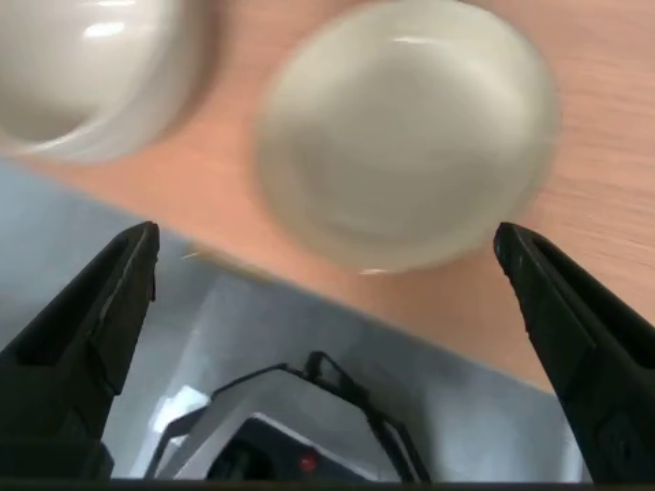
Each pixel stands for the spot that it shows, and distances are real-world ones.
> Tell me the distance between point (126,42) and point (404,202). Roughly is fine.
226 mm.
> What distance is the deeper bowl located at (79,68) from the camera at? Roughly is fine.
293 mm.
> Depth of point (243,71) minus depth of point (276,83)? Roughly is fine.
42 mm.
